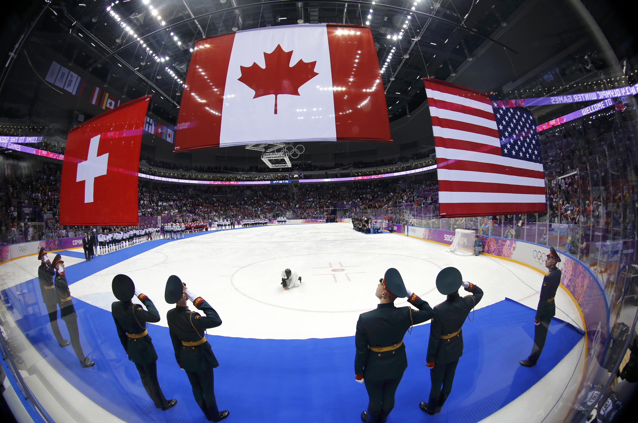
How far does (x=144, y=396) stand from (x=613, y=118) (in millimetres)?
5366

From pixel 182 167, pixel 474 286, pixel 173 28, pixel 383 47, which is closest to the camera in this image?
pixel 474 286

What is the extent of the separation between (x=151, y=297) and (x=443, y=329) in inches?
261

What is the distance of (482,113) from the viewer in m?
2.57

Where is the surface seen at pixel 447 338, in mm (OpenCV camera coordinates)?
(1284, 1267, 2145)

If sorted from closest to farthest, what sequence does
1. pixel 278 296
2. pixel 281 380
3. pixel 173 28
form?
pixel 281 380, pixel 278 296, pixel 173 28

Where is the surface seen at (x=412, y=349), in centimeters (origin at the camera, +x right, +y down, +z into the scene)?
(140, 207, 323)

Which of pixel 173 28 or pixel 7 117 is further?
pixel 173 28

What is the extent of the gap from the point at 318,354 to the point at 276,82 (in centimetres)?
360

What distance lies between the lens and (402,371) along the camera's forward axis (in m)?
1.90

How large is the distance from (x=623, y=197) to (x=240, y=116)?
3.43 m

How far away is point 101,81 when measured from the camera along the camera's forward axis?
33.0 ft

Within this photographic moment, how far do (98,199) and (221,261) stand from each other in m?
7.96

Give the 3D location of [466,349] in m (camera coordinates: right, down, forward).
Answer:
(2.14, 2.01, 3.14)

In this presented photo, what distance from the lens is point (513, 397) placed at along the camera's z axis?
2299mm

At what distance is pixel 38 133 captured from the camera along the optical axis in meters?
2.89

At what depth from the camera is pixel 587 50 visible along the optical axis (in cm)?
193

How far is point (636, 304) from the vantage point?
5.23 feet

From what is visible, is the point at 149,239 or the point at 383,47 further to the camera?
the point at 149,239

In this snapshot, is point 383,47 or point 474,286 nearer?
point 474,286

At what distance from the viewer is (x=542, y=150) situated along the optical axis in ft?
10.1

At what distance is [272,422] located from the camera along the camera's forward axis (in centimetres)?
208

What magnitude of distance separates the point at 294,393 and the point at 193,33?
50.7 feet
